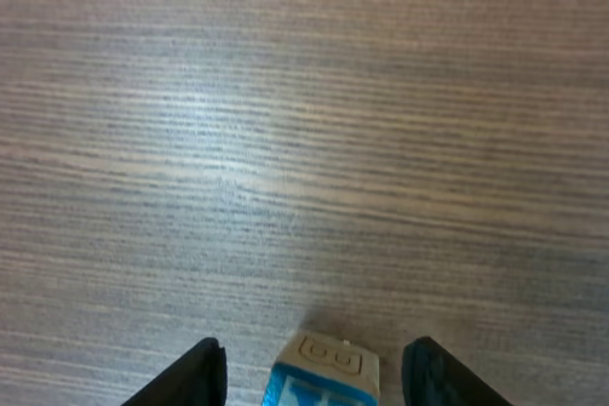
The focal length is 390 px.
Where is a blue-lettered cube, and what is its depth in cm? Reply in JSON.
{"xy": [321, 398], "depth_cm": 10.2}
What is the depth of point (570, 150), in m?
0.120
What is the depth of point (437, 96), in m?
0.126
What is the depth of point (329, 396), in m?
0.101
